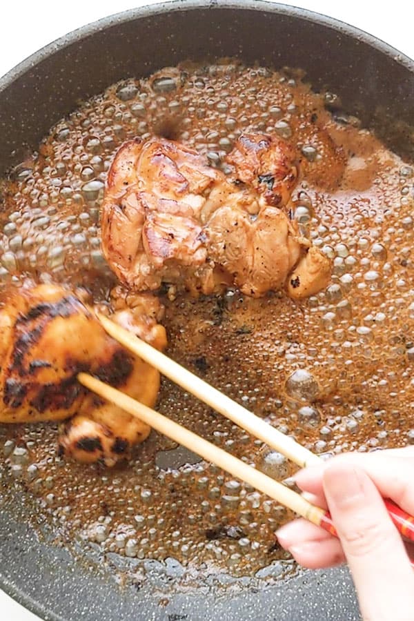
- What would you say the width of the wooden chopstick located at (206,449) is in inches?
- 0.3 inches
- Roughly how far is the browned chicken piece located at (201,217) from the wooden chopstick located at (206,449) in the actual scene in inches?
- 5.1 inches
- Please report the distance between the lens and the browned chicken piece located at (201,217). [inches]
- 22.6 inches
